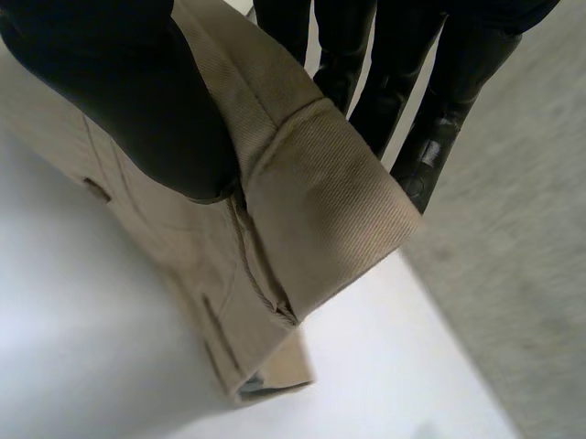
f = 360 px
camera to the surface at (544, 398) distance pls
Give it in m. 0.599
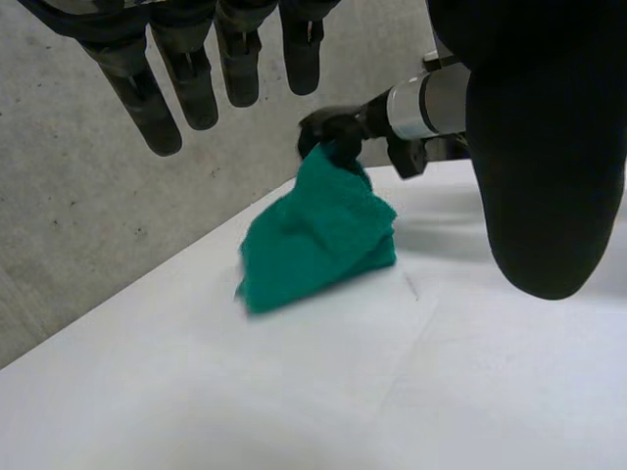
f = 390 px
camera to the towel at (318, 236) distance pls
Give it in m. 0.452
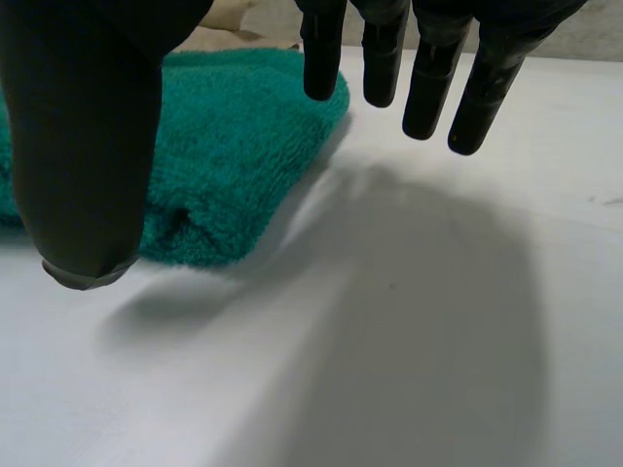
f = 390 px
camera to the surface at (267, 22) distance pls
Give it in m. 0.774
